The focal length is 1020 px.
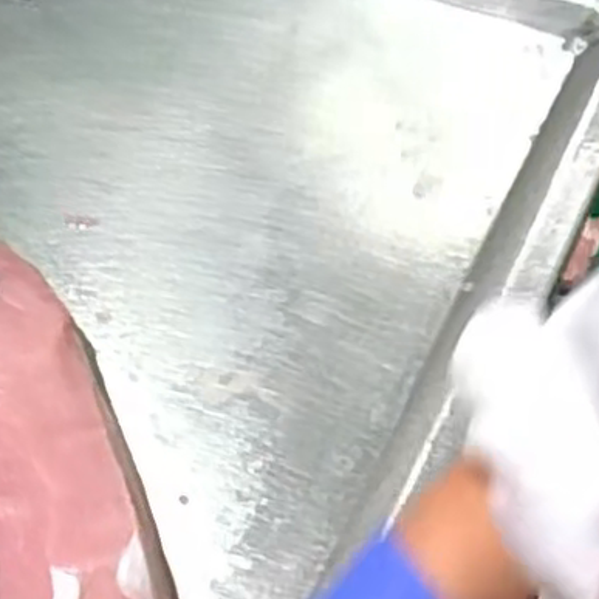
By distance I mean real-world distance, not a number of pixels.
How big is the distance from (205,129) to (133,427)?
0.24 meters

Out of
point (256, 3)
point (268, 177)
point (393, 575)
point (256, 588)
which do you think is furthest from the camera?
point (256, 3)

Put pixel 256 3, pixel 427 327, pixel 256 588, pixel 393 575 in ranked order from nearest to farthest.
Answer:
pixel 393 575 → pixel 256 588 → pixel 427 327 → pixel 256 3

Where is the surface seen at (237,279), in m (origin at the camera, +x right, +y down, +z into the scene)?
(-0.040, -0.013, 0.655)

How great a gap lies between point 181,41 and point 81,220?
7.00 inches

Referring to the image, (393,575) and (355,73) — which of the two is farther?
(355,73)

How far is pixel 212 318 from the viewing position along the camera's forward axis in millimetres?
638

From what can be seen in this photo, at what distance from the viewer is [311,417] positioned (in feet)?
1.97

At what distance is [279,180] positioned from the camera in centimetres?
70.5

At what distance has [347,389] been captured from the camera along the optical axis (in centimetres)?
61.1

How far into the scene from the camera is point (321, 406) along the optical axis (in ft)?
1.98

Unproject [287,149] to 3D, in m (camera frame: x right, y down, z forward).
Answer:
(-0.009, -0.105, 0.721)

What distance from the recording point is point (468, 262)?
667 millimetres

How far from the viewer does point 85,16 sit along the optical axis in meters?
0.79

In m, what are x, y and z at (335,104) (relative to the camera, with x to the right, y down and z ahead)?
(0.025, -0.140, 0.747)

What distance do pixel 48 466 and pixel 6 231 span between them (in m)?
0.22

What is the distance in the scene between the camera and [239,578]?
1.795ft

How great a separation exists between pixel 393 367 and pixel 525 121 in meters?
0.22

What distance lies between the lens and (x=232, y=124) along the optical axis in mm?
734

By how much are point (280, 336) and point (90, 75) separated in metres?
0.27

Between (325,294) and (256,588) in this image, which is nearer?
(256,588)

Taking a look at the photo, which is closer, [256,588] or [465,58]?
[256,588]

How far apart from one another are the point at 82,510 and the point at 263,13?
17.31 inches
